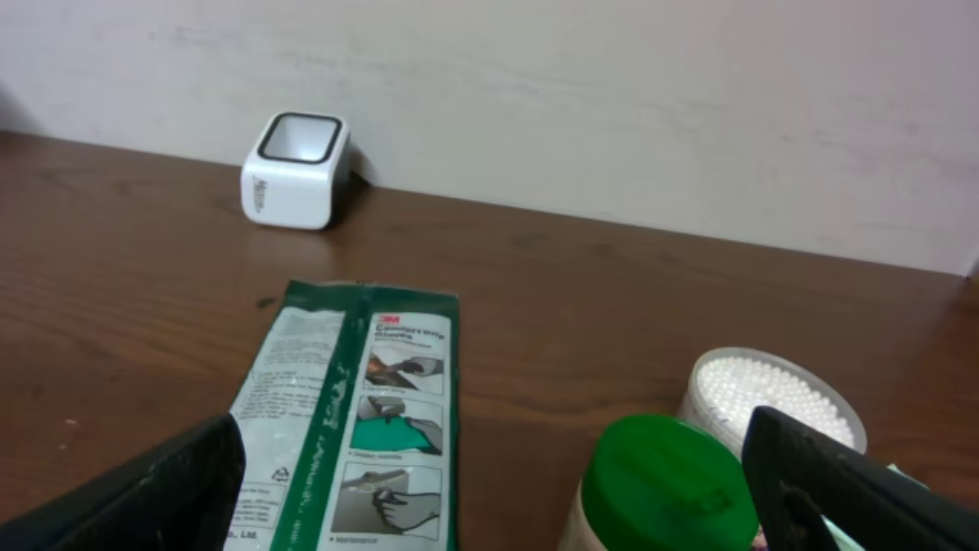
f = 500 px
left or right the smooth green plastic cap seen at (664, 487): right
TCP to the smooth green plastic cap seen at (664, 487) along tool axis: 6.9 cm
